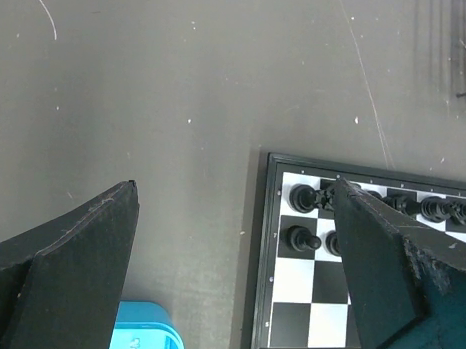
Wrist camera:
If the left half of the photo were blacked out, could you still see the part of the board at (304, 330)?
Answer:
Yes.
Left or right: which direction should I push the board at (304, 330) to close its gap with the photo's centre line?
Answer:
Left.
